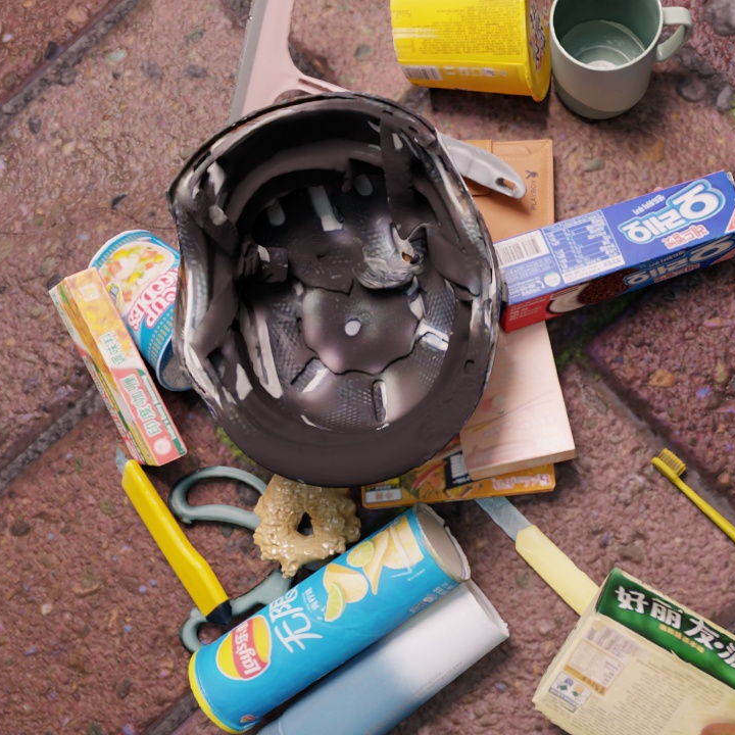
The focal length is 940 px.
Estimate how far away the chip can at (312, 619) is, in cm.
69.8
